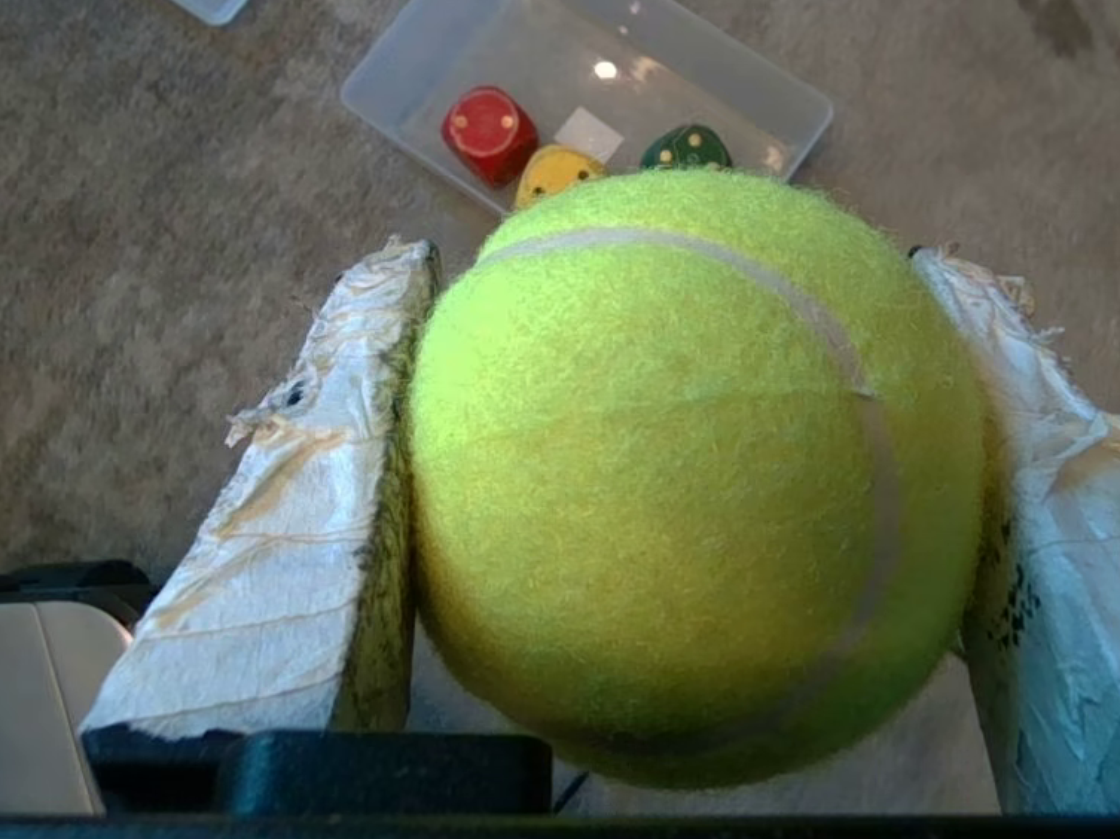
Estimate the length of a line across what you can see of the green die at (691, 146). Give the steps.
Physical size ≈ 4.9 cm
Edges: (649, 146), (725, 146)
Size in the image = 725 − 649 = 76 px
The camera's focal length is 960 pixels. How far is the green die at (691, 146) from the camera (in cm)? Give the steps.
Depth = focal length × physical size ÷ size in the image = 960 × 4.9 ÷ 76 = 61.9 cm
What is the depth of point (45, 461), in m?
0.65
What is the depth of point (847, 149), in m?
0.66
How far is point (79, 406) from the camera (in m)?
0.66
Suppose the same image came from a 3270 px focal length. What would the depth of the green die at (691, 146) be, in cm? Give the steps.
Depth = focal length × physical size ÷ size in the image = 3270 × 4.9 ÷ 76 = 210.8 cm
